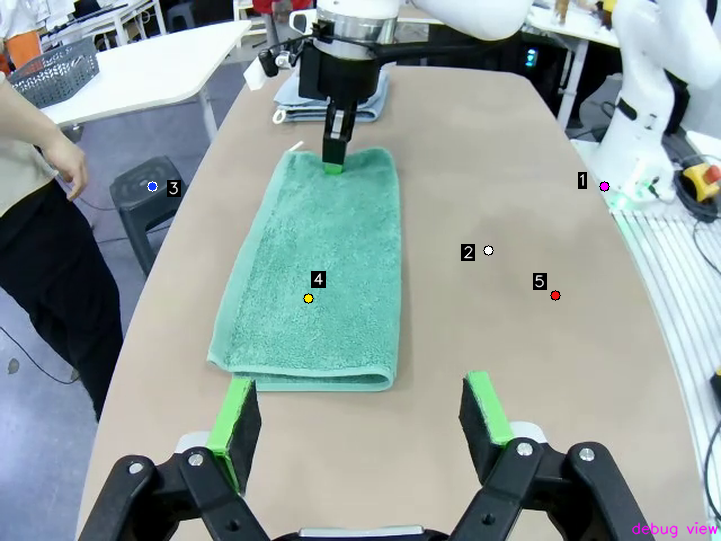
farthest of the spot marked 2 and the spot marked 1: the spot marked 1
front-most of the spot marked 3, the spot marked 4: the spot marked 4
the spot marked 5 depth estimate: 41 centimetres
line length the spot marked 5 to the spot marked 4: 27 centimetres
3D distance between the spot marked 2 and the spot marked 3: 127 centimetres
